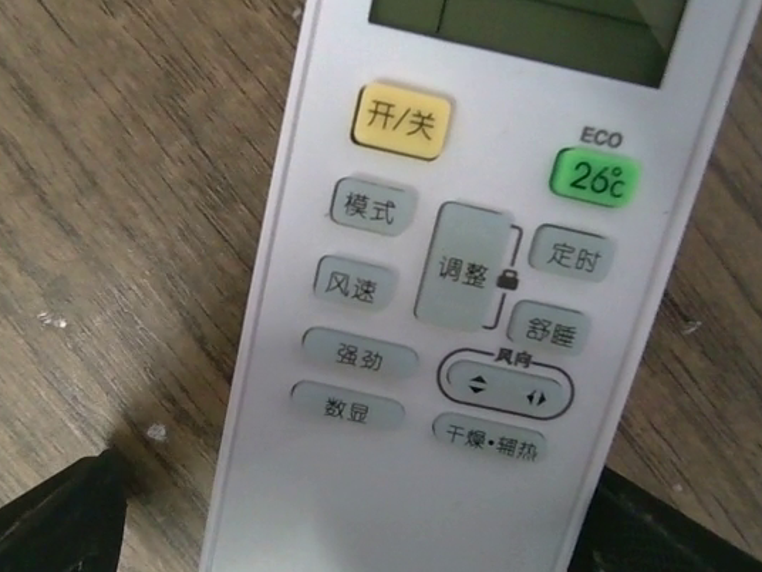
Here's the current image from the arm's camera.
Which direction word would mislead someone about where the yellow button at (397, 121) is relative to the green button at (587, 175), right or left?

right

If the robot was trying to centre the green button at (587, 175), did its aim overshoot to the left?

yes

